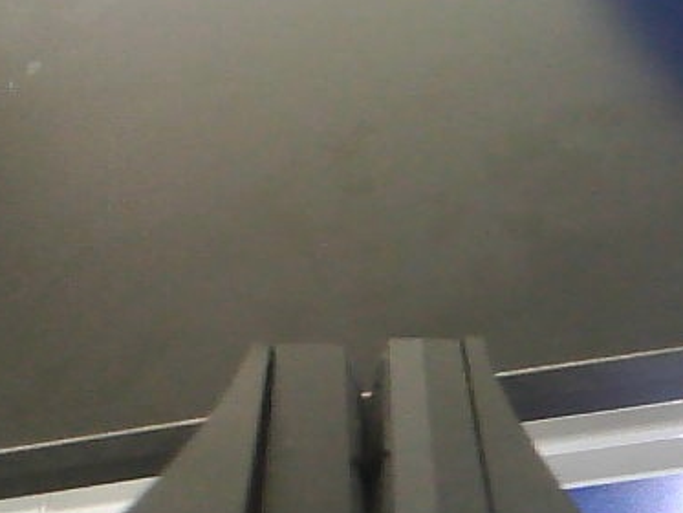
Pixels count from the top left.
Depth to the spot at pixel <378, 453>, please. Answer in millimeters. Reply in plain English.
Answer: From where the picture was taken, the spot at pixel <378, 453> is about 94 millimeters away.
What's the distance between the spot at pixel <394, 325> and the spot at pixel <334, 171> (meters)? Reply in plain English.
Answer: Measured point to point, the spot at pixel <394, 325> and the spot at pixel <334, 171> are 0.087 meters apart.
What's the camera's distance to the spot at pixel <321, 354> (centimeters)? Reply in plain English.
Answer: The spot at pixel <321, 354> sits 11.0 centimeters from the camera.
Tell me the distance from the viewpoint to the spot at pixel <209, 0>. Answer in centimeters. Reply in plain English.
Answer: From where the picture was taken, the spot at pixel <209, 0> is about 49.1 centimeters away.
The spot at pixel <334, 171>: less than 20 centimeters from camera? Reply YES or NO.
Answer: NO.
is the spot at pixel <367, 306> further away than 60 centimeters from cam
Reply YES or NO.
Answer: NO.
